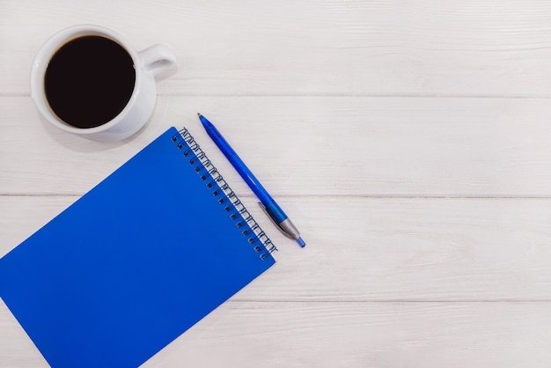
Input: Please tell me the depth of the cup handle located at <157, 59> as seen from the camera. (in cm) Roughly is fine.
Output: 57 centimetres or so.
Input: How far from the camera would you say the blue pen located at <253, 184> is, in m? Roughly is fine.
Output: Estimated at 0.61 metres.
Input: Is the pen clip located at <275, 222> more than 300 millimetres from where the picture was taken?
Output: Yes.
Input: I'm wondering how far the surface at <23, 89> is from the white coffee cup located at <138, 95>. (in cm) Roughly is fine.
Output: Approximately 12 centimetres.
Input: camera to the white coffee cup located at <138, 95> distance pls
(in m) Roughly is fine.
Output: Roughly 0.57 metres from the viewpoint.
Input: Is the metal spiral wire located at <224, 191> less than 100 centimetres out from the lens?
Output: Yes.
